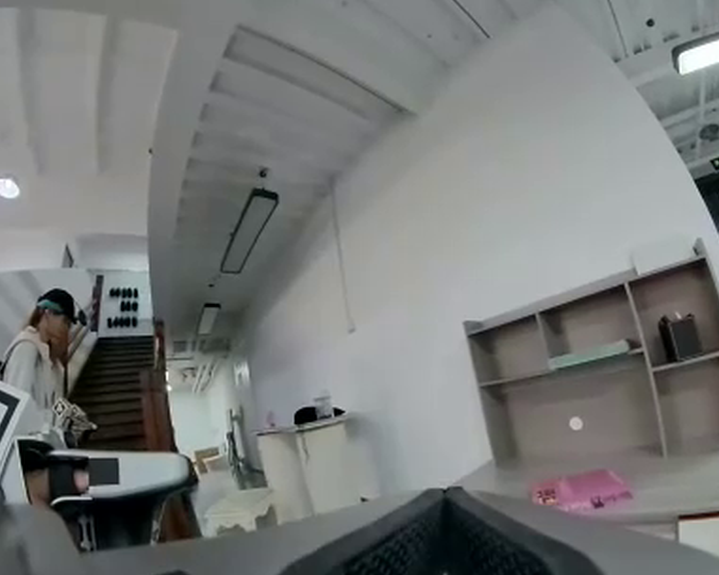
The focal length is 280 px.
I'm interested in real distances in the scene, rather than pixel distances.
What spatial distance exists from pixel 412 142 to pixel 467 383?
1.489 meters

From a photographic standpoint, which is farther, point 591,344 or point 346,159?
point 346,159

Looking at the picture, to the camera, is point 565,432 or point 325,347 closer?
point 565,432

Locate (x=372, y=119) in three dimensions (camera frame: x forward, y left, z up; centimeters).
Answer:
(206.9, -4.7, 123.8)

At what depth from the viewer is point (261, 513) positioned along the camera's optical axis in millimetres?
1220

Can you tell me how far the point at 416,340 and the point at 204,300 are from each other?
374.4 centimetres

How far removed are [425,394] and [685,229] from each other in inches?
52.90

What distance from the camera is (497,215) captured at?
117.7 centimetres

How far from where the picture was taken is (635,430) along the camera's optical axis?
1.857 feet

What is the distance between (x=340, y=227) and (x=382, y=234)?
1.828ft

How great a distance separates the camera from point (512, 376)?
3.264 feet

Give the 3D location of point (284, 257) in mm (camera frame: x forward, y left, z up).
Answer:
(3318, 838, 342)

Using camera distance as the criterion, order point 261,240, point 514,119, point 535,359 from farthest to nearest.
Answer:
point 261,240 → point 514,119 → point 535,359

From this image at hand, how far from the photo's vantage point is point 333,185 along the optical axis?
255.0cm

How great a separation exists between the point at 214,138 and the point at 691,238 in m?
2.675

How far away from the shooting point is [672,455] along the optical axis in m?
0.392

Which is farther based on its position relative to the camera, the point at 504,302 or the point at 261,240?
the point at 261,240

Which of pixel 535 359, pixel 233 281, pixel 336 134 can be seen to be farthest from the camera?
pixel 233 281

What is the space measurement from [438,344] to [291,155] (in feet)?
6.104

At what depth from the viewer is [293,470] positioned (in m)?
1.776

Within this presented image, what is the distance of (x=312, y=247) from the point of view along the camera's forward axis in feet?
8.859

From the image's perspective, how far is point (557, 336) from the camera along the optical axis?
2.805 ft

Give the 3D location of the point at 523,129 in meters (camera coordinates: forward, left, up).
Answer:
(1.126, -0.689, 0.766)
